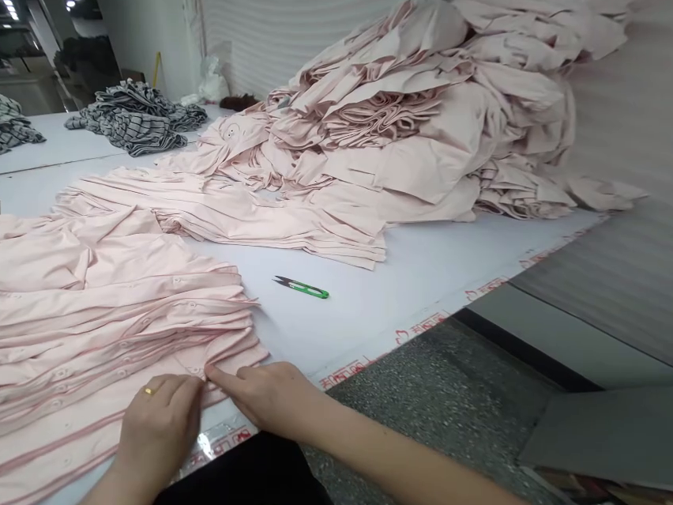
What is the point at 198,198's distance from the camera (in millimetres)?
509

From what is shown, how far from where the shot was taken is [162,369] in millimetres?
290

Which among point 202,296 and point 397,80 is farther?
point 397,80

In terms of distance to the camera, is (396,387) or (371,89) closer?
(371,89)

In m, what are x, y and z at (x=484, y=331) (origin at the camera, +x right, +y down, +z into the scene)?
(0.696, 0.549, 1.807)

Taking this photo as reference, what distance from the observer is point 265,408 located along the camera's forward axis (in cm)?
25.4

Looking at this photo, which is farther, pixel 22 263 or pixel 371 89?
pixel 371 89

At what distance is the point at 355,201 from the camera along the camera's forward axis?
0.690 meters

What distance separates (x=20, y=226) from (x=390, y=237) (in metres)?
0.881

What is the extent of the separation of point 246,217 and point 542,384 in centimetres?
179.3

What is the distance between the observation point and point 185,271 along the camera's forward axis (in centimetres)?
39.7

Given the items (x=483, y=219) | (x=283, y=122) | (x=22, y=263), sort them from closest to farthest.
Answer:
(x=22, y=263) → (x=283, y=122) → (x=483, y=219)

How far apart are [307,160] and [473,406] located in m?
1.496

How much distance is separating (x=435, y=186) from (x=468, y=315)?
1.366m

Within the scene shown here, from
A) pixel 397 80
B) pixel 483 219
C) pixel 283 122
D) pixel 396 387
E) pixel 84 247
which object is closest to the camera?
pixel 84 247

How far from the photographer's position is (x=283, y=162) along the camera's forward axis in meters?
0.792

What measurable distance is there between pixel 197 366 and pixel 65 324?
0.218 metres

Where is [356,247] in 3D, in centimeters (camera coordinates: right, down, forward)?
(3.6, -1.4, 60.7)

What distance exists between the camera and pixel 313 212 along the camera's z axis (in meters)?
0.645

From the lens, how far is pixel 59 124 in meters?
0.865

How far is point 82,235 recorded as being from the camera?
1.145 ft

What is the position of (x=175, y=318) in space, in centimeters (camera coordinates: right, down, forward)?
(-22.7, 13.9, 32.1)

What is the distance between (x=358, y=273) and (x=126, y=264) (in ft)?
1.500
